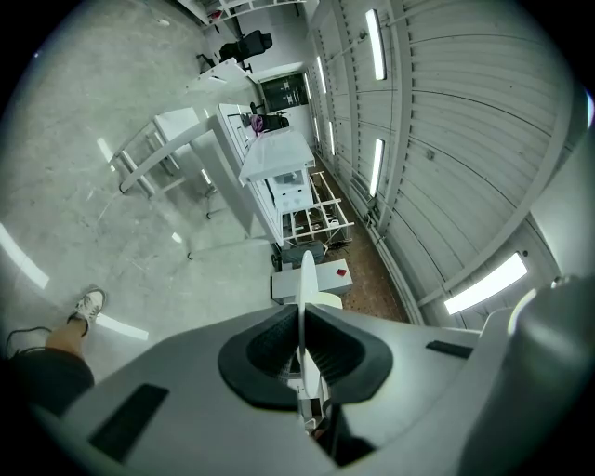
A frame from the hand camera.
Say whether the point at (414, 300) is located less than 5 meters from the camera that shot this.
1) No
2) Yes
2)

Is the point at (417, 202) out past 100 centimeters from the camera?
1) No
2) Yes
2)

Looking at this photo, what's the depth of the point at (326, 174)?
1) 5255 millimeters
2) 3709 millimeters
1)

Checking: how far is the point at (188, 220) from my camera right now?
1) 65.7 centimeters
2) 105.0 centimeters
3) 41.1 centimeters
2)

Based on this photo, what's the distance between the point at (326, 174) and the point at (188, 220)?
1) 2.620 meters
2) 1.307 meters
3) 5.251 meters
3)

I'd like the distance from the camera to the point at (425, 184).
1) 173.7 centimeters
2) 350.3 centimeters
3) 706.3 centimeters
1)

